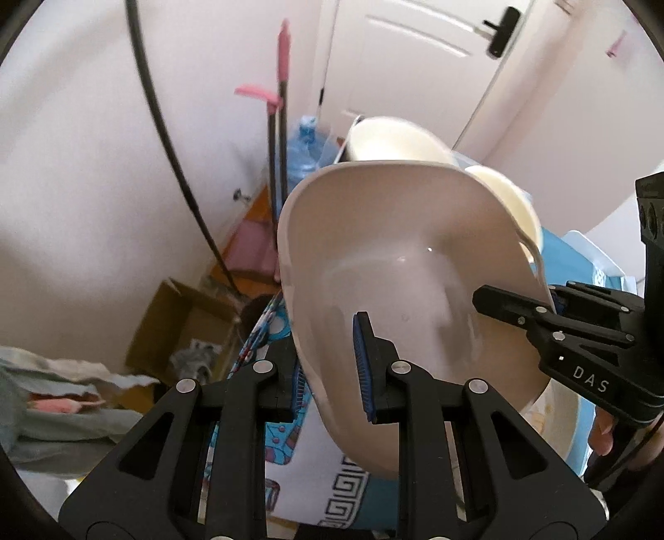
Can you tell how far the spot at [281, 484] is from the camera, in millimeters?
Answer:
About 136 mm.
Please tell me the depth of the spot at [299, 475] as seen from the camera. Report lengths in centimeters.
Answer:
About 14.3 cm.
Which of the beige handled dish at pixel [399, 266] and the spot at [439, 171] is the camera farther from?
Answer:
The beige handled dish at pixel [399, 266].
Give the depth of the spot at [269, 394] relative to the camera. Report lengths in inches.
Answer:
About 2.8 in.
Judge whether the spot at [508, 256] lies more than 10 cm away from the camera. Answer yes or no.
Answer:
Yes.
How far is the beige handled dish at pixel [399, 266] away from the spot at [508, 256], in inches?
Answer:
About 3.3 in.
